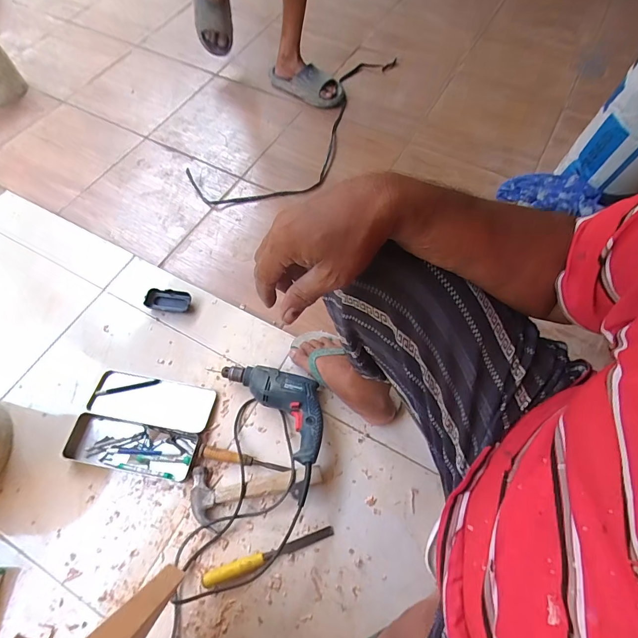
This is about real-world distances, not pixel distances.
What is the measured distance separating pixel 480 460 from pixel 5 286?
1241 millimetres

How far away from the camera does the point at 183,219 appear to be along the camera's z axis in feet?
3.788

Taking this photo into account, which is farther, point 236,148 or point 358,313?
point 236,148

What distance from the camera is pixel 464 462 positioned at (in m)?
0.399

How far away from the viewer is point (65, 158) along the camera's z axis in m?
1.321

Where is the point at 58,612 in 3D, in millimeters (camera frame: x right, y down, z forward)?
(-457, 514, 674)

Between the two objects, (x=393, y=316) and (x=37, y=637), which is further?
(x=37, y=637)

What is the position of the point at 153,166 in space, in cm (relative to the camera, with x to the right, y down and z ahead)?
(-53.6, -49.4, 125.7)

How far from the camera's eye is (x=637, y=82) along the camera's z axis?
2.869 ft

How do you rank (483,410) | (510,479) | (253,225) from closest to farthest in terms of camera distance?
(510,479)
(483,410)
(253,225)

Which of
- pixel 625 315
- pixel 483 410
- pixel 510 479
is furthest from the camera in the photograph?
pixel 483 410

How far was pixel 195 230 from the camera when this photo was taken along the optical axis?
113.4 centimetres

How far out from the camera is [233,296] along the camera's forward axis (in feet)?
3.341

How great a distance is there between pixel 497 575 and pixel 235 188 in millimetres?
1171

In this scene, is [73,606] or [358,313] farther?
[73,606]

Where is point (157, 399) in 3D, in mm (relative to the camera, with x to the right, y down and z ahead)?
(-352, 176, 841)

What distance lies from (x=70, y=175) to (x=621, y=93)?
5.198ft

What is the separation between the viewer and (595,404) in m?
0.264

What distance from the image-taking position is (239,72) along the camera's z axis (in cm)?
149.4

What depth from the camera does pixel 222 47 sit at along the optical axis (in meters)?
1.446

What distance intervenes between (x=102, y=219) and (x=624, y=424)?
4.311ft

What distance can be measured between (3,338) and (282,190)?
86.1 centimetres

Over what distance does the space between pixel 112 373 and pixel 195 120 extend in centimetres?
96.7
